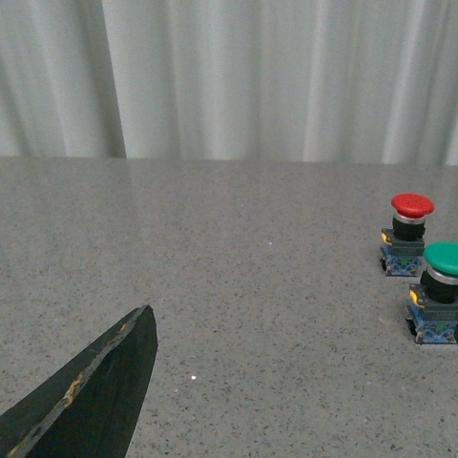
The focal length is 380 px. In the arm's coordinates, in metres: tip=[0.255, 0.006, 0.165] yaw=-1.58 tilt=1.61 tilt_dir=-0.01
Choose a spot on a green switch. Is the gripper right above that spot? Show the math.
Green switch: at (442, 304)
Going straight down, the gripper lands: below the image
Gap right in the image ≈ 0.122 m
Gap up in the image ≈ 0.141 m
Image right, in the arm's axes = (cos(yaw), sin(yaw)) = (cos(-1.58), sin(-1.58)) = (-0.009, -1.000)
Image up, in the arm's axes = (-sin(yaw), cos(yaw)) = (1.000, -0.009)
Move = gap right × image right + gap up × image up = 0.122 × (-0.009, -1.000) + 0.141 × (1.000, -0.009) = (0.140, -0.123) m
New position = tip + move = (0.255, 0.006) + (0.140, -0.123) = (0.395, -0.117) m
Length of the move = √(0.140² + (-0.123)²) = 0.186 m
Lined up (within 0.02 m)? 0.186 ≥ 0.02, so no
